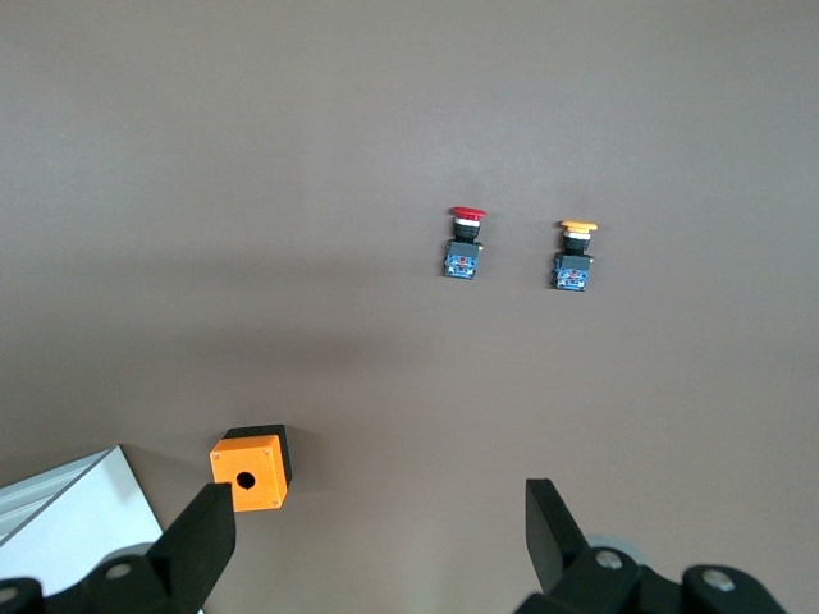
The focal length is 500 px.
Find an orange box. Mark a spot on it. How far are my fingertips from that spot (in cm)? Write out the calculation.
Where the fingertips would meet: pixel (379, 489), depth ≈ 16.4 cm
Orange box: pixel (251, 459), depth ≈ 56.0 cm
Forward = object depth - fingertip depth = 56.0 - 16.4 = 39.6 cm
Right of the fingertips ≈ -17.2 cm
Down from the fingertips ≈ 11.1 cm
Total distance = √(forward² + right² + down²) = √(39.6² + (-17.2)² + 11.1²) = 44.6 cm
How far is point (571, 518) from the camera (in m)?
0.122
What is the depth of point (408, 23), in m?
0.528
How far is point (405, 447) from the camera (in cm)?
62.4
